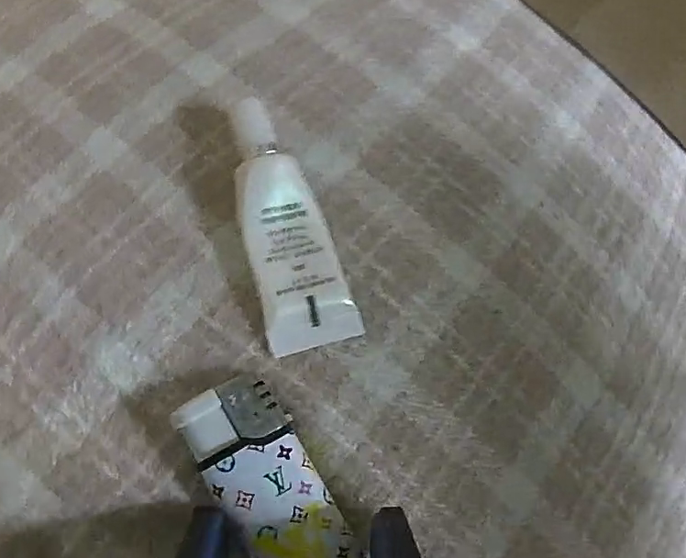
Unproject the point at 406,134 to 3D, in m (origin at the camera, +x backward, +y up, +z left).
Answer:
(-0.178, 0.047, -0.021)

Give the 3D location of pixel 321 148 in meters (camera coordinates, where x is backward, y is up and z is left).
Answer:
(-0.169, 0.040, 0.006)

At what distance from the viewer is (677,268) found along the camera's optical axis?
0.190 meters

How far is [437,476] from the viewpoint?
0.141 metres

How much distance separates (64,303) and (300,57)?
110 mm

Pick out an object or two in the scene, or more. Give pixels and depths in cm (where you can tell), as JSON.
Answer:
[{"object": "white patterned lighter", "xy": [285, 533], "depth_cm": 11.2}, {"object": "white cream tube", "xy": [294, 239]}]

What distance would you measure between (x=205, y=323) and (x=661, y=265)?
0.162 m

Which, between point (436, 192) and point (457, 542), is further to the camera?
point (436, 192)

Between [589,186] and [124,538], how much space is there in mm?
187

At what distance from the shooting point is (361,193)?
16.6cm

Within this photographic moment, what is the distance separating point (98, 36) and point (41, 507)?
0.150 m

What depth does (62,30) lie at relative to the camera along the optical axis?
166 millimetres

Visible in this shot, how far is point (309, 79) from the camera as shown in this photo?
0.178 metres

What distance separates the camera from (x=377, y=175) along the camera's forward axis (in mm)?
170

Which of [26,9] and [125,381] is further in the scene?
[26,9]

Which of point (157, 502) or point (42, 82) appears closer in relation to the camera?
point (157, 502)

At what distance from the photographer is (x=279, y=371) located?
14.1 cm

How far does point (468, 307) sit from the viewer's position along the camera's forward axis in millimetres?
161
